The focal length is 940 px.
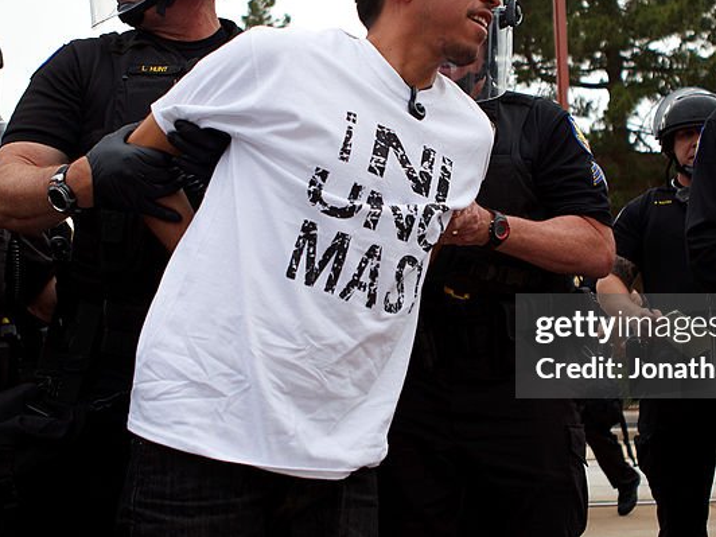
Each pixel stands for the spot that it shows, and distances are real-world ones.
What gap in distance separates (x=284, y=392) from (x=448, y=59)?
2.69 ft

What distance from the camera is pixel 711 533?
17.5 ft

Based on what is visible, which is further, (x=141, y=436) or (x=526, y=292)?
(x=526, y=292)

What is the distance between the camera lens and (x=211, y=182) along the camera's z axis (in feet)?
5.73

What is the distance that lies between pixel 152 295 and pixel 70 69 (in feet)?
1.93

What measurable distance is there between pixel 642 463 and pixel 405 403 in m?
1.94

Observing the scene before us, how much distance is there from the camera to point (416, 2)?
1989mm

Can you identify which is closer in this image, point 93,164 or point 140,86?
point 93,164

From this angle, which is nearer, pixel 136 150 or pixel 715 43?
pixel 136 150

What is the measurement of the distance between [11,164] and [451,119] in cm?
95

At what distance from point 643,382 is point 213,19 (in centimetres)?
262

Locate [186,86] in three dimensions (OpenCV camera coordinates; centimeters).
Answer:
(-32, -34, 173)

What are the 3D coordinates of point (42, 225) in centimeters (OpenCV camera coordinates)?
(-66, -9, 199)

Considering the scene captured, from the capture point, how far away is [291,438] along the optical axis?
1.63 m

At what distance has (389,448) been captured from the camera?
252 centimetres

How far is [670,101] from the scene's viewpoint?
5.09 metres

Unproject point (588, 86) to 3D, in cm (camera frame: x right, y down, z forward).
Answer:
(550, -432, 2205)

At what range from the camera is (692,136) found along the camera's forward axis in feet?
16.0

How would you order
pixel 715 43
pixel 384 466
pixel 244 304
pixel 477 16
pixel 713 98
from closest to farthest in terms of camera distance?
pixel 244 304
pixel 477 16
pixel 384 466
pixel 713 98
pixel 715 43

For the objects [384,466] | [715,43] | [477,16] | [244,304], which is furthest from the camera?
[715,43]

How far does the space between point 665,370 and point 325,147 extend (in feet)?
9.64

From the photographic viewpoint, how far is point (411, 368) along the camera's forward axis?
8.36 feet

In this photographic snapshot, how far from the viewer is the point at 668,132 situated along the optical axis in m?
4.95
